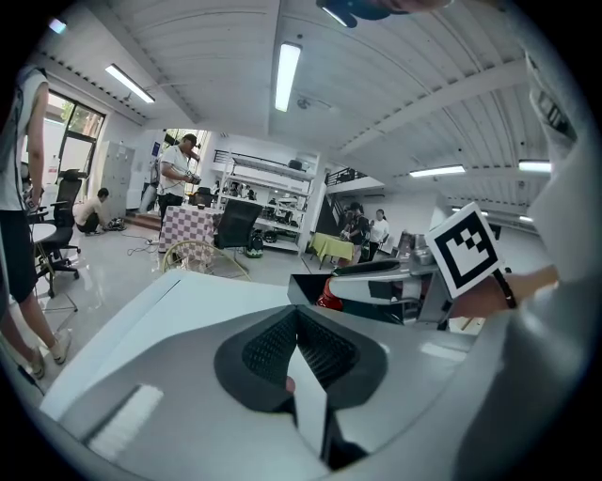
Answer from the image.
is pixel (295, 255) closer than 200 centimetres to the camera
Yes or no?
No
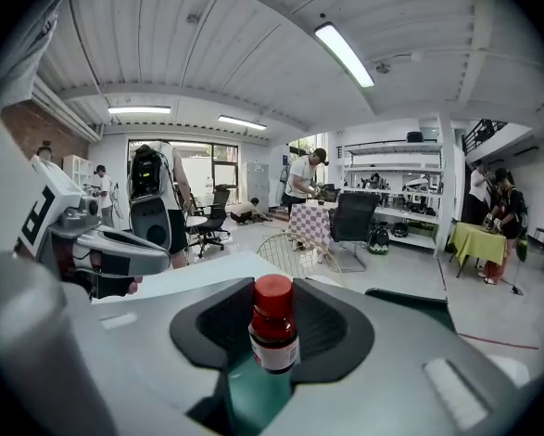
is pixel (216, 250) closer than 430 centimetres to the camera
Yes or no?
Yes
